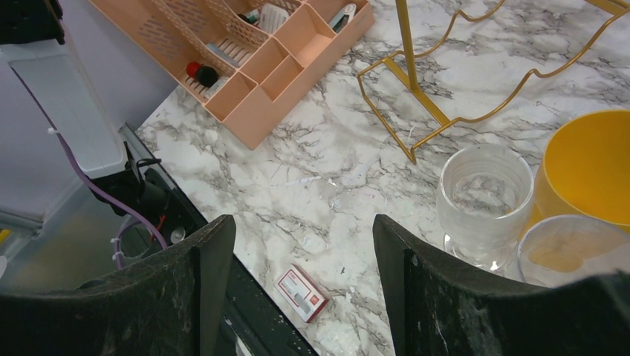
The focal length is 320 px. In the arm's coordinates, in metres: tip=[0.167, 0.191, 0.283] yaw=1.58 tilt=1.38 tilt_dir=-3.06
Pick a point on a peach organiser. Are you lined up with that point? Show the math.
Peach organiser: at (285, 58)
Spot straight below the gripper: (400, 299)
Error right in the picture ≈ -0.129 m
Error up in the picture ≈ 0.376 m
Picture right, in the arm's axes = (cos(yaw), sin(yaw)) = (cos(1.58), sin(1.58)) = (-0.009, 1.000)
Picture up, in the arm's axes = (-sin(yaw), cos(yaw)) = (-1.000, -0.009)
Move = error right × picture right + error up × picture up = -0.129 × (-0.009, 1.000) + 0.376 × (-1.000, -0.009) = (-0.375, -0.132) m
New position = tip + move = (0.167, 0.191) + (-0.375, -0.132) = (-0.208, 0.059) m
Length of the move = √((-0.375)² + (-0.132)²) = 0.398 m
Lined up (within 0.02 m)? 0.398 ≥ 0.02, so no
